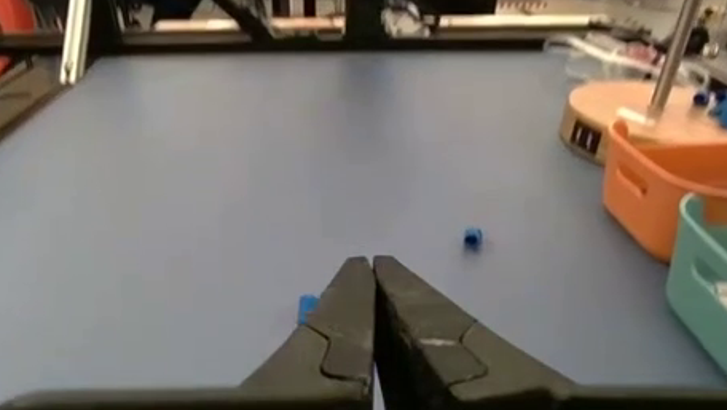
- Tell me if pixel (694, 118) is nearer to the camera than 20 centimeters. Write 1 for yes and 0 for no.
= 0
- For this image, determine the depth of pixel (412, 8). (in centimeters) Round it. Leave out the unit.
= 74
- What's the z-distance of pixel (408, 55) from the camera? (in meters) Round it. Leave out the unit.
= 0.70
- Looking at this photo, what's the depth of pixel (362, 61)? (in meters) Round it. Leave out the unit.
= 0.68
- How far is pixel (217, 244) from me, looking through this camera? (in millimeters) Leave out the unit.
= 333
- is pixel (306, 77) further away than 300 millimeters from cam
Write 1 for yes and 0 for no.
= 1
